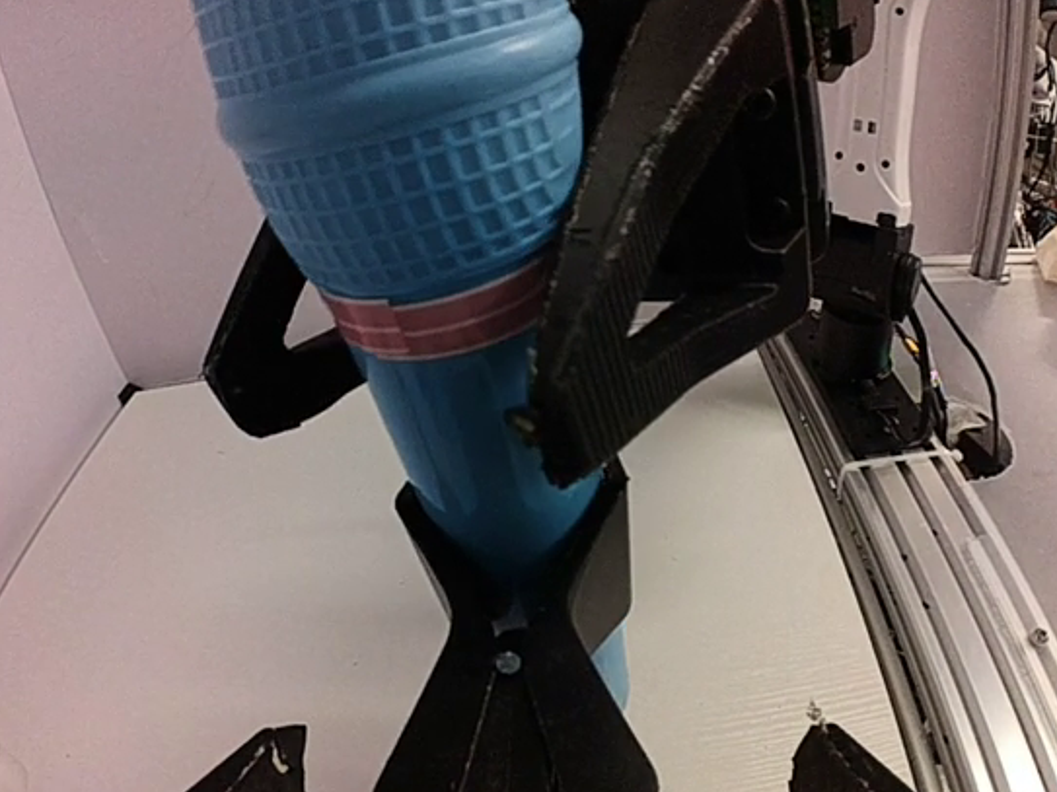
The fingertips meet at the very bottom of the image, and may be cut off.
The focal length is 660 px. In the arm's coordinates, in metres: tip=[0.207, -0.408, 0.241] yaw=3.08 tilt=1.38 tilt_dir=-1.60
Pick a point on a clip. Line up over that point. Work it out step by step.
Clip: pixel (520, 695)
Spot straight below the gripper: (547, 772)
Error right in the image ≈ -0.002 m
Error up in the image ≈ 0.008 m
Image right, in the arm's axes = (cos(yaw), sin(yaw)) = (cos(3.08), sin(3.08)) = (-0.998, 0.062)
Image up, in the arm's axes = (-sin(yaw), cos(yaw)) = (-0.062, -0.998)
Move = error right × image right + error up × image up = -0.002 × (-0.998, 0.062) + 0.008 × (-0.062, -0.998) = (0.002, -0.008) m
Goal = tip + move = (0.207, -0.408) + (0.002, -0.008) = (0.209, -0.416) m
Length of the move = √(0.002² + (-0.008)²) = 0.008 m
Already lined up (within 0.02 m)? 0.008 < 0.02, so yes
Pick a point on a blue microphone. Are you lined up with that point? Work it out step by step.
Blue microphone: pixel (413, 152)
Spot straight below the gripper: (547, 772)
Error right in the image ≈ -0.001 m
Error up in the image ≈ 0.023 m
Image right, in the arm's axes = (cos(yaw), sin(yaw)) = (cos(3.08), sin(3.08)) = (-0.998, 0.062)
Image up, in the arm's axes = (-sin(yaw), cos(yaw)) = (-0.062, -0.998)
Move = error right × image right + error up × image up = -0.001 × (-0.998, 0.062) + 0.023 × (-0.062, -0.998) = (0.000, -0.023) m
Goal = tip + move = (0.207, -0.408) + (0.000, -0.023) = (0.207, -0.431) m
Length of the move = √(0.000² + (-0.023)²) = 0.023 m
Lined up (within 0.02 m)? 0.023 ≥ 0.02, so no
